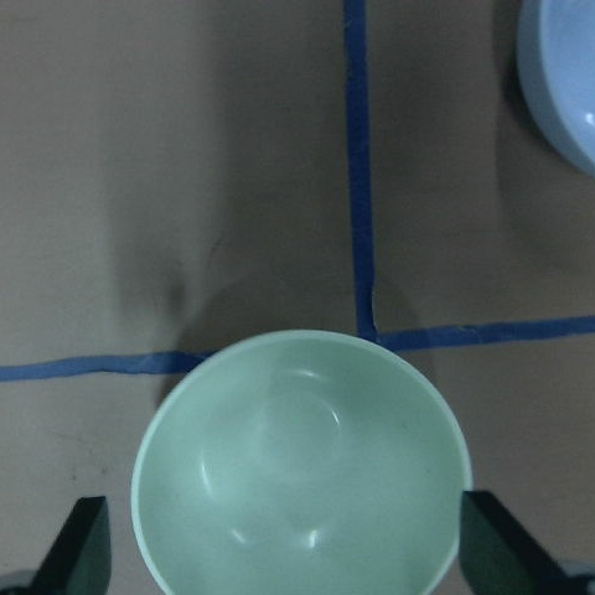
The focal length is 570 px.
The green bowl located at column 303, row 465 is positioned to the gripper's right.
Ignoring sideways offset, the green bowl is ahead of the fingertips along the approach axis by 11.4 cm.
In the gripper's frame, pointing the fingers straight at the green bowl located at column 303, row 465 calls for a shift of 1.9 cm right and 3.5 cm down.
